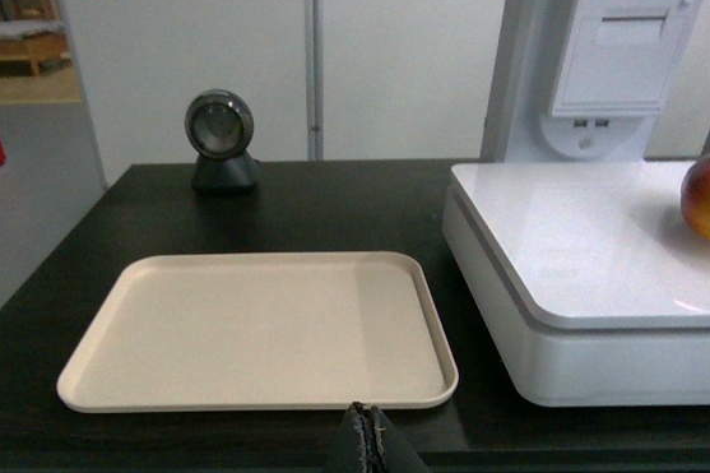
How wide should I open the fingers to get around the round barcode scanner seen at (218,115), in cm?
The true width of the round barcode scanner seen at (218,115) is 7.8 centimetres.
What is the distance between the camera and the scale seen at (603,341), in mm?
In this image, the depth of the scale seen at (603,341) is roughly 327 millimetres.
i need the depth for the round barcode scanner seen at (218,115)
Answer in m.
The distance from the camera to the round barcode scanner seen at (218,115) is 0.681 metres.
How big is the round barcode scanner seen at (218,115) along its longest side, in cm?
Lengthwise, the round barcode scanner seen at (218,115) comes in at around 13.7 centimetres.
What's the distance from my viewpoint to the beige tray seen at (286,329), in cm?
The beige tray seen at (286,329) has a depth from the camera of 45.9 centimetres.
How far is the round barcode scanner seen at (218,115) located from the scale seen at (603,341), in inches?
The direct distance between the round barcode scanner seen at (218,115) and the scale seen at (603,341) works out to 21.5 inches.
